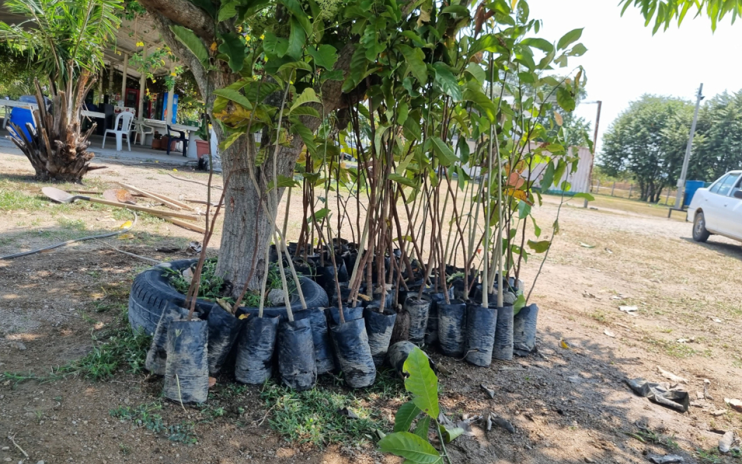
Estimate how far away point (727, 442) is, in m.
2.318
